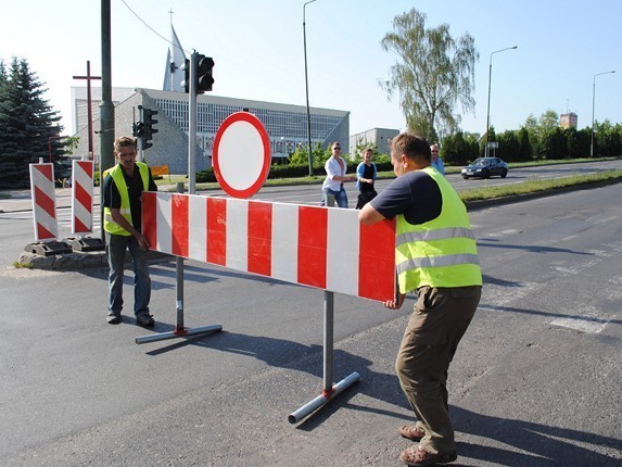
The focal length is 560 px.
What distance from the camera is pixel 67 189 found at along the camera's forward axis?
35.4 metres

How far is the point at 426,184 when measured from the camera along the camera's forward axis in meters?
3.09

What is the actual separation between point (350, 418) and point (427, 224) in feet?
4.90

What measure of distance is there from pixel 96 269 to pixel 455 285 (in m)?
6.88

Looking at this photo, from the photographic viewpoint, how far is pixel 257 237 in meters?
4.42

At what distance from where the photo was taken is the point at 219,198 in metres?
4.84

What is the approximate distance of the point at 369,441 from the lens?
345 cm

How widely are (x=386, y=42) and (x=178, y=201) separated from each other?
186ft

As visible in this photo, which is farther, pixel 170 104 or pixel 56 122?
pixel 170 104

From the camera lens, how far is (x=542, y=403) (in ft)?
13.0

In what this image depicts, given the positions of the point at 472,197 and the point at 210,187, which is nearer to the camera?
the point at 472,197

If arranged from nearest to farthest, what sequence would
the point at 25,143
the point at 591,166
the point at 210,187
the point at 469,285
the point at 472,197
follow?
the point at 469,285
the point at 472,197
the point at 210,187
the point at 25,143
the point at 591,166

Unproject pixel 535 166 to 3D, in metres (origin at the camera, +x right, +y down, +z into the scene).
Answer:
(22.39, -6.65, 56.42)

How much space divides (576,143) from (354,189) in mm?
63971

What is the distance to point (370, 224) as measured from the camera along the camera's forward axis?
331 centimetres

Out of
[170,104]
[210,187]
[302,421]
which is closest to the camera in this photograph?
[302,421]

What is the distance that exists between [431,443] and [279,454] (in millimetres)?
876

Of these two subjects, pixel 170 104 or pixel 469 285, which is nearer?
pixel 469 285

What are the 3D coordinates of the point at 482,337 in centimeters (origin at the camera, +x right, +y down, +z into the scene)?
(164, 99, 541)

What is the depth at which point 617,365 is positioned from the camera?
15.5 ft

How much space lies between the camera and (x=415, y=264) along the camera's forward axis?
3.21 metres

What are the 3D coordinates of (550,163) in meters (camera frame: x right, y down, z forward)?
(26.66, -7.78, 62.92)

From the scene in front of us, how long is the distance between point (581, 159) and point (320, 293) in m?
74.5
